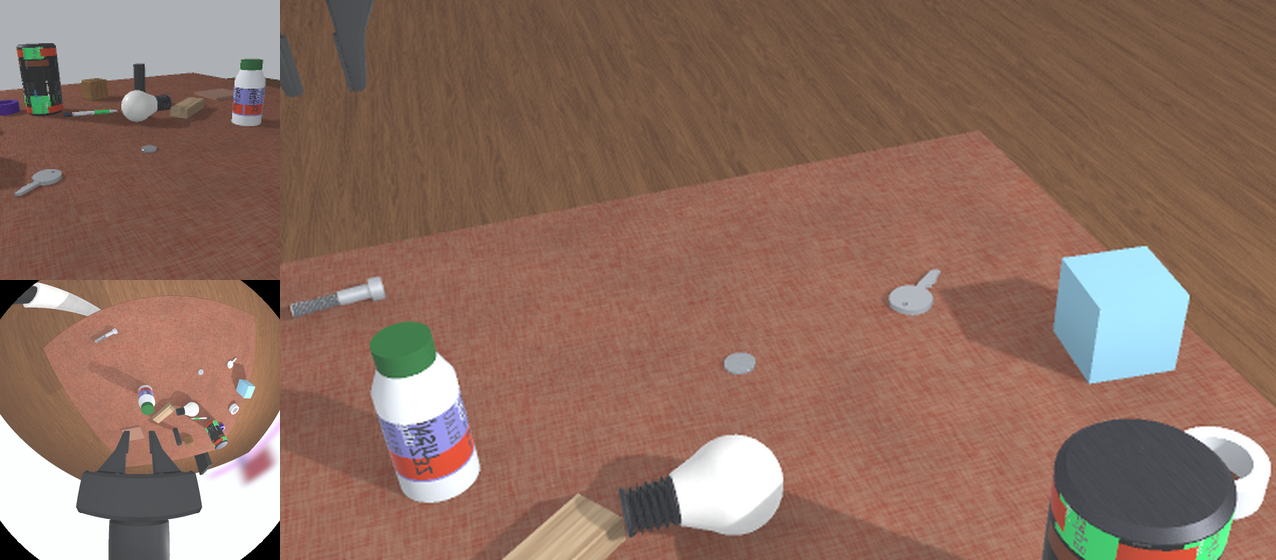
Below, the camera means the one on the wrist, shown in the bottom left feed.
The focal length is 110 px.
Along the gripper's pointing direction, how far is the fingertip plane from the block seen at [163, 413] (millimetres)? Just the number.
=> 189
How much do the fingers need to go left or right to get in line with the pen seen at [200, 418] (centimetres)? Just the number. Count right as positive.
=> +24.8
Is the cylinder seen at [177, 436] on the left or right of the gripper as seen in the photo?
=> right
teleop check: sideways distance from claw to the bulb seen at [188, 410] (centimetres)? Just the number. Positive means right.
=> +15.9
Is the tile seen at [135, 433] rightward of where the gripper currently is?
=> no
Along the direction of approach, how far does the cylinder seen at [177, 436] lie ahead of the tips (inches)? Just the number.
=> 6.3
